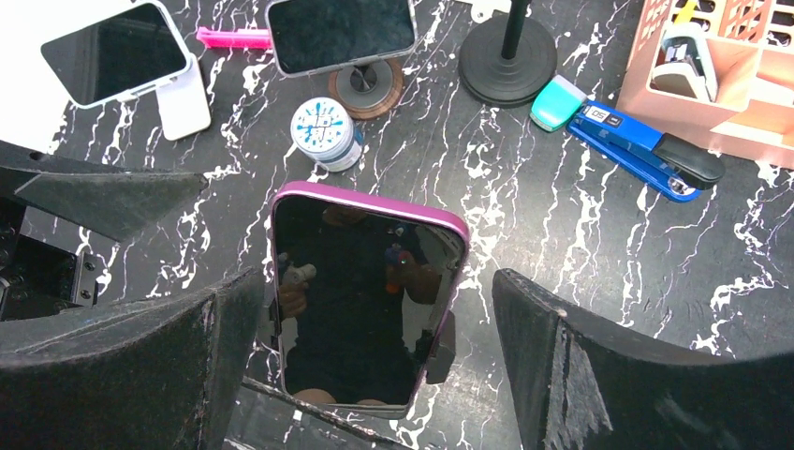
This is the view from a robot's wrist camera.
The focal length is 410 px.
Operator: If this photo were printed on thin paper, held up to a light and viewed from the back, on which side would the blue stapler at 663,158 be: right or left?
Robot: left
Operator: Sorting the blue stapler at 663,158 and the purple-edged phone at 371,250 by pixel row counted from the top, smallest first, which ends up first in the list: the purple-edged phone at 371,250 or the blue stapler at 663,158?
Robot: the blue stapler
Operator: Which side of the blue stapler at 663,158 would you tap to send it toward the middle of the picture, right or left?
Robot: right
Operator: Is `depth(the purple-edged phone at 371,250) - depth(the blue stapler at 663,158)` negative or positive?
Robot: negative
